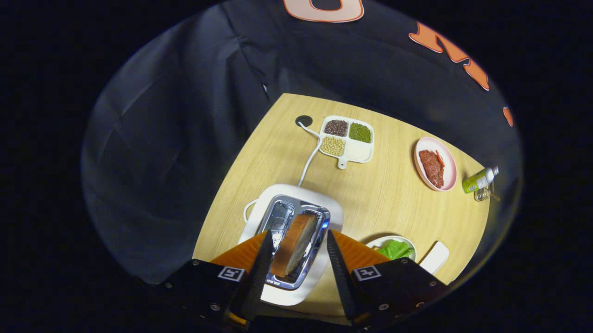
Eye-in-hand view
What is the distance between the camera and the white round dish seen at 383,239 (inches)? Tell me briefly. Looking through the camera, the white round dish seen at 383,239 is about 11.4 inches away.
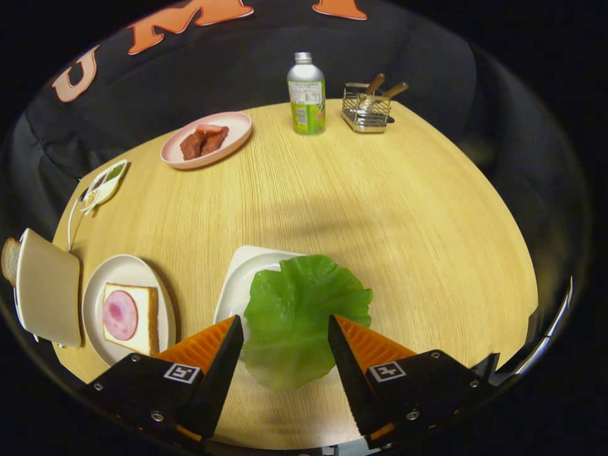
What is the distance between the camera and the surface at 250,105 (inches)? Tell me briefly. Looking through the camera, the surface at 250,105 is about 20.3 inches away.
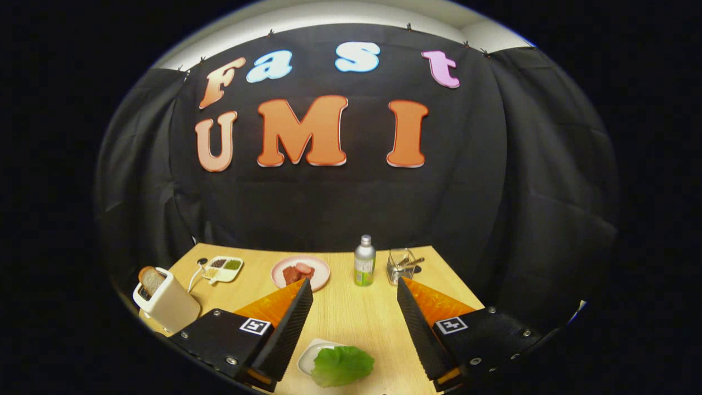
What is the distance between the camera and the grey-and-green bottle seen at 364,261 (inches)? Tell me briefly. Looking through the camera, the grey-and-green bottle seen at 364,261 is about 19.3 inches away.
